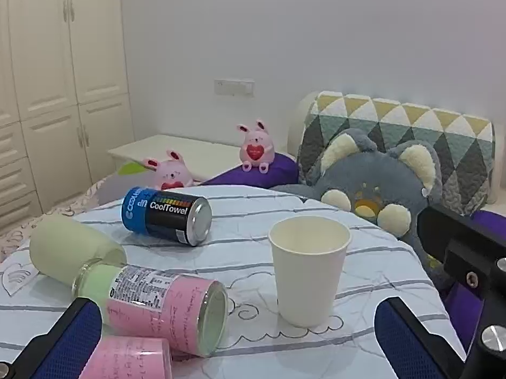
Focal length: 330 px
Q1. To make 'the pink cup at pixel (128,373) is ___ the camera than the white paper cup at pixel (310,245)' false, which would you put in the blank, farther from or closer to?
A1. farther from

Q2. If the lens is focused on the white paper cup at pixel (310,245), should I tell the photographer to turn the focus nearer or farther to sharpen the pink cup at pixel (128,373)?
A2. nearer

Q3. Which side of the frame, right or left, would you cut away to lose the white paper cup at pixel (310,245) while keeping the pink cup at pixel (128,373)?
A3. right

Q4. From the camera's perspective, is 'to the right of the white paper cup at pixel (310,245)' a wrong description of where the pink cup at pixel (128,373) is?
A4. yes

